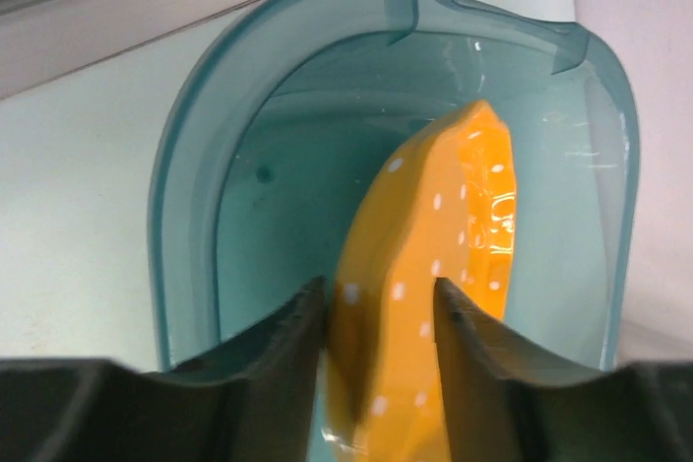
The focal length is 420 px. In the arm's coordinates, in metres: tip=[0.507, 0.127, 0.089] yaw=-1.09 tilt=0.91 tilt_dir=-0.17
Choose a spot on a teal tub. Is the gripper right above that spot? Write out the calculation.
Teal tub: at (186, 197)
Where the gripper would land: (380, 291)
Gap right in the image ≈ -0.044 m
Gap up in the image ≈ 0.031 m
Image right, in the arm's axes = (cos(yaw), sin(yaw)) = (cos(-1.09), sin(-1.09)) = (0.462, -0.887)
Image up, in the arm's axes = (-sin(yaw), cos(yaw)) = (0.887, 0.462)
Move = gap right × image right + gap up × image up = -0.044 × (0.462, -0.887) + 0.031 × (0.887, 0.462) = (0.007, 0.053) m
Goal = tip + move = (0.507, 0.127) + (0.007, 0.053) = (0.514, 0.180) m
Length of the move = √(0.007² + 0.053²) = 0.053 m
Lined up (within 0.02 m)? 0.053 ≥ 0.02, so no
